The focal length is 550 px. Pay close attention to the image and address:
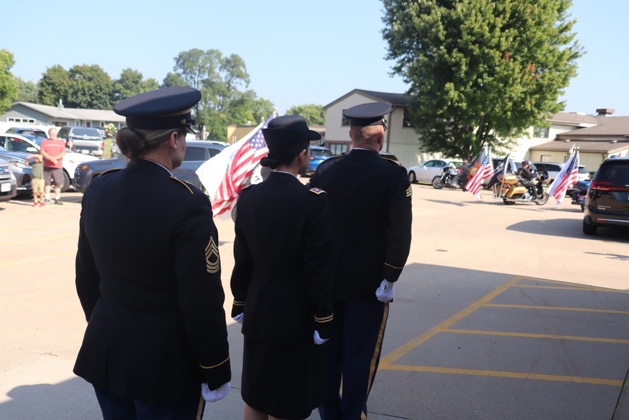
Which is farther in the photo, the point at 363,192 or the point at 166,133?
the point at 363,192

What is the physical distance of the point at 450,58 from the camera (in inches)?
1284

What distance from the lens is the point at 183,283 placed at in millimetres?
2055

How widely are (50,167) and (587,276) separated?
12291 millimetres

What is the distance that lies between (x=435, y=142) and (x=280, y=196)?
1396 inches

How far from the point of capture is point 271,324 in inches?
110

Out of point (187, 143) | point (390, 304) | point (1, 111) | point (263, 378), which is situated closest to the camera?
point (263, 378)

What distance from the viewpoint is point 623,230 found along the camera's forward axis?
1412 centimetres

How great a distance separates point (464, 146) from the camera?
35.6 m

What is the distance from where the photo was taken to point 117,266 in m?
2.13

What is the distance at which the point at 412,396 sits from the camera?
162 inches

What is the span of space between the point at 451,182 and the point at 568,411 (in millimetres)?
24831

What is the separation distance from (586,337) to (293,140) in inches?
166

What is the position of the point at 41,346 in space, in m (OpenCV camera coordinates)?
(-2.42, 1.21, 4.89)

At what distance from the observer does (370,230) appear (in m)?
3.41

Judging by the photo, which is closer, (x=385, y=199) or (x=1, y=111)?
(x=385, y=199)

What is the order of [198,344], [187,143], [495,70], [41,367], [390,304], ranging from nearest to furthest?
[198,344] → [41,367] → [390,304] → [187,143] → [495,70]

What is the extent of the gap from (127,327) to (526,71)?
34.3 metres

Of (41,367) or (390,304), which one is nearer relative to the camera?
(41,367)

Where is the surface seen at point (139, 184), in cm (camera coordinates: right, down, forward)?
(-67, -10, 212)

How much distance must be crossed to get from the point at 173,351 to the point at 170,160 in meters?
0.76

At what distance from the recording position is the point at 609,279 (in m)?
8.34

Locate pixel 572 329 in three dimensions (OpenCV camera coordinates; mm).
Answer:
(2707, 1249, 5809)
